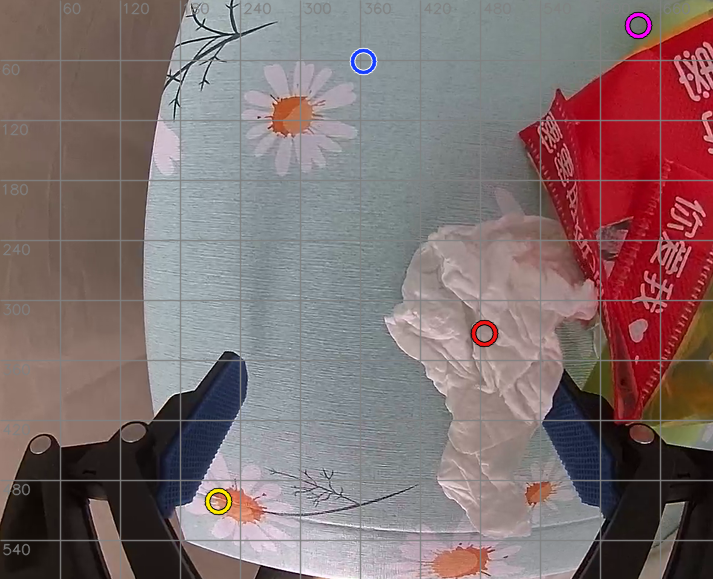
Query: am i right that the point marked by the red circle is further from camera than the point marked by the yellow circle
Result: no
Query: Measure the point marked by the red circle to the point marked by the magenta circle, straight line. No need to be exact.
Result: 6 inches
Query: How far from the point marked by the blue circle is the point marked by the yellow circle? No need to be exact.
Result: 8 inches
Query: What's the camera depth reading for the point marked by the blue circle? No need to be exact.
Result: 4 inches
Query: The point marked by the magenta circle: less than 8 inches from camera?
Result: yes
